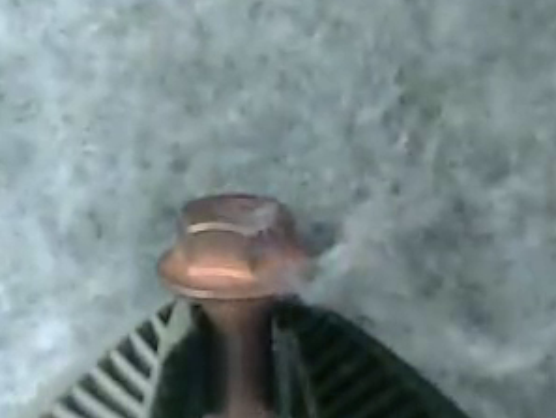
- sensor-to-spot at (x=506, y=268) distance: 116 millimeters
- the spot at (x=289, y=8) observed depth: 108 millimeters
- the spot at (x=506, y=268) distance from the spot at (x=289, y=8): 46 millimeters
- the spot at (x=117, y=270) depth estimate: 117 millimeters
- camera range to the spot at (x=553, y=55): 109 millimeters
- the spot at (x=409, y=291) range from camera: 116 millimeters
- range to the spot at (x=176, y=30): 110 millimeters
- point-to-point distance the spot at (x=117, y=270)–the spot at (x=180, y=373): 20 millimeters
